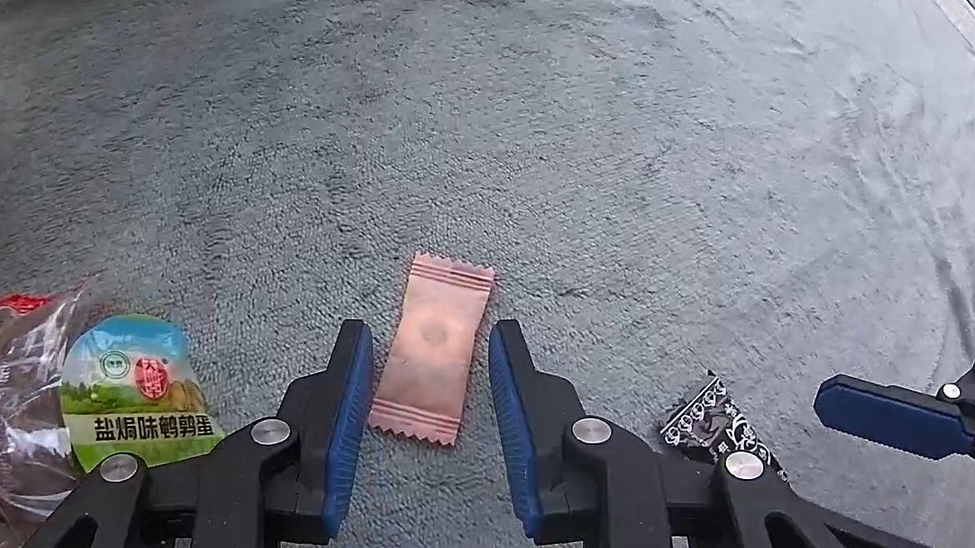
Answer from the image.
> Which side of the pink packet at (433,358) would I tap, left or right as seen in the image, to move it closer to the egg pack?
right
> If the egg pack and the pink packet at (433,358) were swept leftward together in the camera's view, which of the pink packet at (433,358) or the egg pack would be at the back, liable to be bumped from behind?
the pink packet
